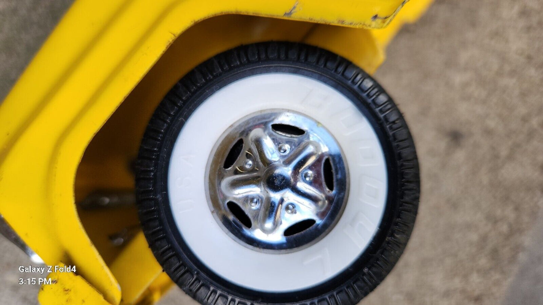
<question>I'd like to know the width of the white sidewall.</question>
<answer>4.4 cm.</answer>
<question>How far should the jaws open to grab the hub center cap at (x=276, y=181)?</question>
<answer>2.9 cm.</answer>
